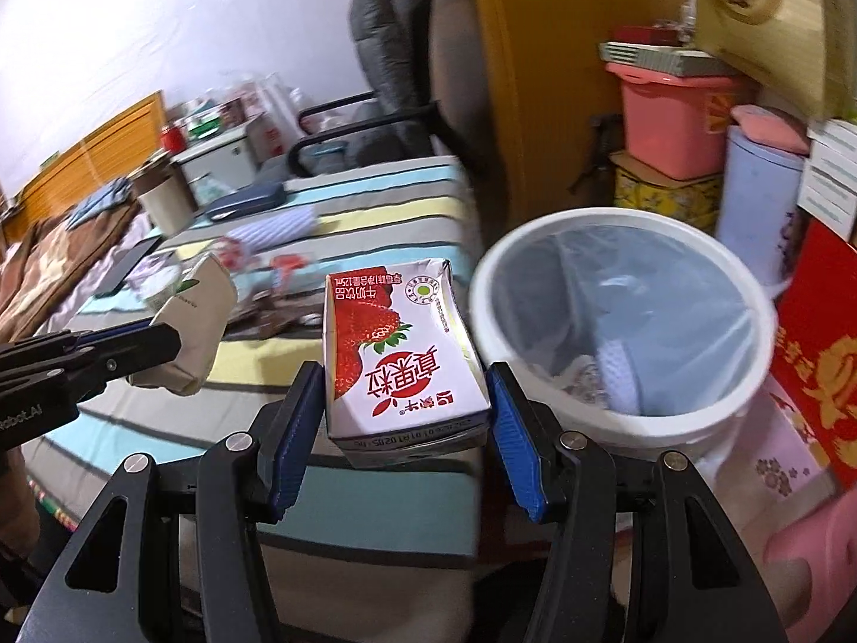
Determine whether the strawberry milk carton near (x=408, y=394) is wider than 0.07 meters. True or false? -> False
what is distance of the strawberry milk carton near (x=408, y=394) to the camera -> Depth: 0.105 meters.
